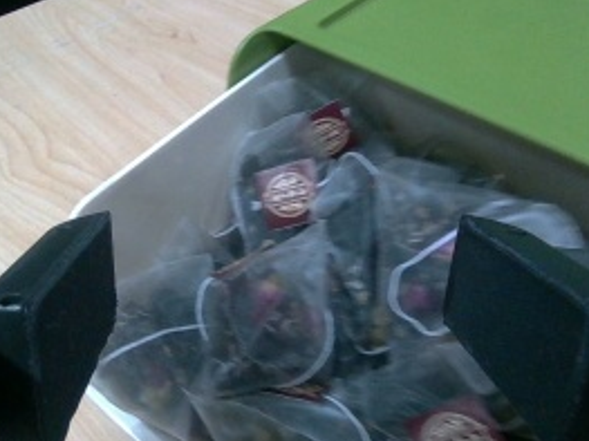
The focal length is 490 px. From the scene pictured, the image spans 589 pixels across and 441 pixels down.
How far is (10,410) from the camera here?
6.2 centimetres

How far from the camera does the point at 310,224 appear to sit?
160 millimetres

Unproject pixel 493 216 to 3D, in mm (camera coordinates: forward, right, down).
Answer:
(145, 55, -1)

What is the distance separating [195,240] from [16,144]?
0.680 ft

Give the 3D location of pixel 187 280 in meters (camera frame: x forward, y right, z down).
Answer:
(0.154, -0.035, 0.019)

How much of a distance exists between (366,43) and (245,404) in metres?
0.117

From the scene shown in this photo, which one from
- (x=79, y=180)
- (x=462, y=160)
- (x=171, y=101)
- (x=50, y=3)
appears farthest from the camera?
(x=50, y=3)

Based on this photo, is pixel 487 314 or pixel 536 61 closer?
pixel 487 314

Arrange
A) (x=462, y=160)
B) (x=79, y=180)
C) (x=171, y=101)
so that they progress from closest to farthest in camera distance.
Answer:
1. (x=462, y=160)
2. (x=79, y=180)
3. (x=171, y=101)

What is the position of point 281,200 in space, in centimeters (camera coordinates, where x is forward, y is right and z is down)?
(16.4, -0.5, -0.7)

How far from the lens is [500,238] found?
0.091 metres

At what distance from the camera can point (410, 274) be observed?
0.146 metres

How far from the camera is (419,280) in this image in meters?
0.144

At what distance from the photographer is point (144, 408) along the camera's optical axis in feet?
0.442

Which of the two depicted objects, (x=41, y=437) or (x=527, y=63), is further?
(x=527, y=63)

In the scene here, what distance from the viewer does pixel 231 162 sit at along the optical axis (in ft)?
0.564

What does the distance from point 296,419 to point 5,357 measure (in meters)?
0.080

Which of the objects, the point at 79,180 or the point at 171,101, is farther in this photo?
the point at 171,101

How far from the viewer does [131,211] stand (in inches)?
5.55

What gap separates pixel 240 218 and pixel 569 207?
10.4cm

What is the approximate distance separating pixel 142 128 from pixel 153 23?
0.145 meters

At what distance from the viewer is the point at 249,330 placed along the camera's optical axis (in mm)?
133

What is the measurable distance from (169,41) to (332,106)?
27.9 centimetres
